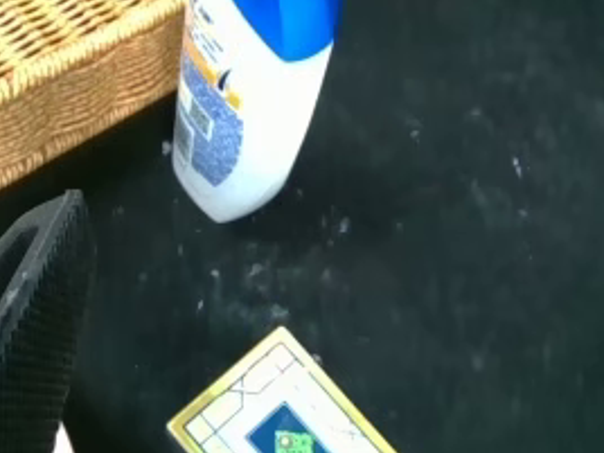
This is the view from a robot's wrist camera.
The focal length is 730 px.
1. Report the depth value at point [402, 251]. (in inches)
The z-distance from the camera to point [402, 251] is 13.6 inches.
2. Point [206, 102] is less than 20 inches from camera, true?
yes
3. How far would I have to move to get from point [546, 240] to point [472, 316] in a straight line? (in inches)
From point [546, 240] to point [472, 316] it is 2.4 inches.
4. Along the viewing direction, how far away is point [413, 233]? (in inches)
In this image, the depth of point [413, 233] is roughly 13.8 inches.
